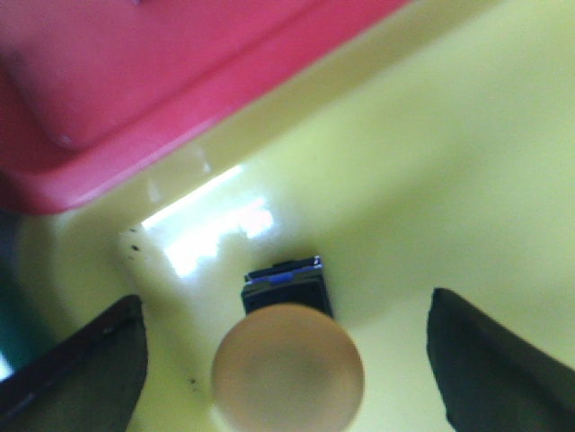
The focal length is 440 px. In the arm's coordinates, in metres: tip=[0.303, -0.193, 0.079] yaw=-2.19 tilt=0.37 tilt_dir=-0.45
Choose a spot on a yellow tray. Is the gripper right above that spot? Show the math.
Yellow tray: at (411, 161)
Where the gripper would land: (295, 327)
Offset right in the image ≈ 0.043 m
Offset up in the image ≈ 0.049 m
Image right, in the arm's axes = (cos(yaw), sin(yaw)) = (cos(-2.19), sin(-2.19)) = (-0.580, -0.814)
Image up, in the arm's axes = (-sin(yaw), cos(yaw)) = (0.814, -0.580)
Move = offset right × image right + offset up × image up = 0.043 × (-0.580, -0.814) + 0.049 × (0.814, -0.580) = (0.015, -0.063) m
Target = tip + move = (0.303, -0.193) + (0.015, -0.063) = (0.318, -0.256) m
Distance to move = √(0.015² + (-0.063)²) = 0.065 m
Lined up (within 0.02 m)? 0.065 ≥ 0.02, so no
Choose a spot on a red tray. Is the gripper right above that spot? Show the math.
Red tray: at (110, 83)
Where the gripper would land: (295, 327)
Offset right in the image ≈ -0.077 m
Offset up in the image ≈ 0.084 m
Image right, in the arm's axes = (cos(yaw), sin(yaw)) = (cos(-2.19), sin(-2.19)) = (-0.580, -0.814)
Image up, in the arm's axes = (-sin(yaw), cos(yaw)) = (0.814, -0.580)
Move = offset right × image right + offset up × image up = -0.077 × (-0.580, -0.814) + 0.084 × (0.814, -0.580) = (0.113, 0.014) m
Target = tip + move = (0.303, -0.193) + (0.113, 0.014) = (0.416, -0.179) m
Distance to move = √(0.113² + 0.014²) = 0.114 m
Lined up (within 0.02 m)? 0.114 ≥ 0.02, so no
